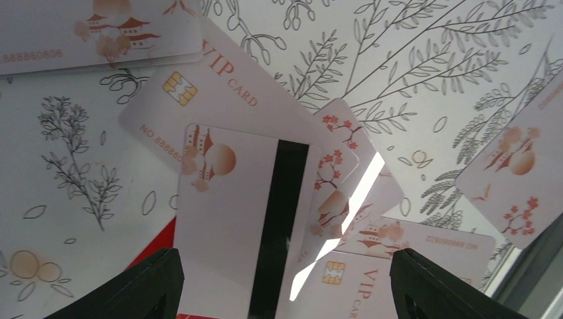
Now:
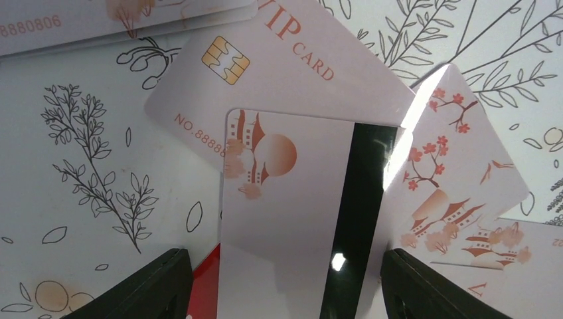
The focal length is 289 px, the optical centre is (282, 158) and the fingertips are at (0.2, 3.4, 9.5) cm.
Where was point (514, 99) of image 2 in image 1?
[389, 128]
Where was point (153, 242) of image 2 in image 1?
[114, 222]
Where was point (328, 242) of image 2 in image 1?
[258, 227]
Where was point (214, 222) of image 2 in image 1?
[164, 208]
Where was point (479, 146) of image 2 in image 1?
[364, 159]
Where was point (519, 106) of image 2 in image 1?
[393, 133]
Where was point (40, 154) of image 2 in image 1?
[32, 147]
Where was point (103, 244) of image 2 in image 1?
[73, 221]
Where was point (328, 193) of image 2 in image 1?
[259, 189]
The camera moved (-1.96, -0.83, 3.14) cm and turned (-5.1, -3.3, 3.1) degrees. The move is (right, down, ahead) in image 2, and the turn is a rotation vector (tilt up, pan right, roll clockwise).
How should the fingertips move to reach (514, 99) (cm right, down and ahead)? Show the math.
In image 1: (389, 128)
Lens distortion: small
Corrected for the turn = (389, 128) rotated by (5.1, 3.3, -3.1) degrees = (408, 94)
Parallax in x = 408 - 514 = -106 px
Pixels from centre = 408 - 282 = 126 px
Depth = (focal length × move right - pixels from centre × move ahead) / parallax = (289 × (-1.96) - 126 × 3.14) / (-106) = (-566.44 - 395.64) / (-106) = -962.08 / (-106) = 9.1 cm
Right of the camera = (x - centre x) × depth / focal length = (514 - 282) × 9.1 / 289 = 7.3 cm
Down from the camera = (y - centre y) × depth / focal length = (99 - 158) × 9.1 / 289 = -1.9 cm
Offset = (right, down, depth) - fingertips = (7.3, -1.9, 9.1) - (0.2, 3.4, 9.5) = (7.1, -5.3, -0.4) cm
Would the fingertips close on that exact spot? no
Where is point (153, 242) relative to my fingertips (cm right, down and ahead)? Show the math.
In image 1: (114, 222)
Lens distortion: small
Corrected for the turn = (114, 222) rotated by (5.1, 3.3, -3.1) degrees = (141, 202)
Parallax in y = 202 - 242 = -40 px
Pixels from centre = 202 - 158 = 44 px
Depth = (focal length × move down - pixels from centre × move ahead) / parallax = (289 × (-0.83) - 44 × 3.14) / (-40) = (-239.87 - 138.16) / (-40) = -378.03 / (-40) = 9.5 cm
Right of the camera = (x - centre x) × depth / focal length = (153 - 282) × 9.5 / 289 = -4.2 cm
Down from the camera = (y - centre y) × depth / focal length = (242 - 158) × 9.5 / 289 = 2.8 cm
Offset = (right, down, depth) - fingertips = (-4.2, 2.8, 9.5) - (0.2, 3.4, 9.5) = (-4.4, -0.6, 0.0) cm
Would the fingertips close on that exact spot? maybe
